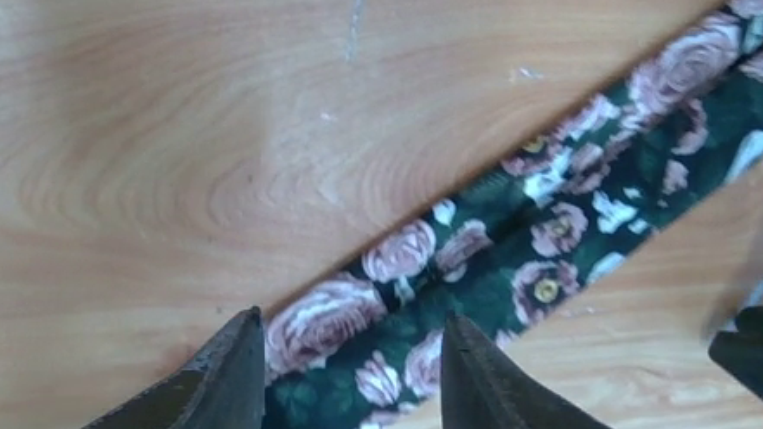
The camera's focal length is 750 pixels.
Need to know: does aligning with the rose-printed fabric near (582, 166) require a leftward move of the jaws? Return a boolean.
false

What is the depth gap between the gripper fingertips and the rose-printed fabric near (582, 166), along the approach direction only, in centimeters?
8.0

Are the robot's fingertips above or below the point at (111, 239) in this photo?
below

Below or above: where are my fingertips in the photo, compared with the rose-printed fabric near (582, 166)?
below

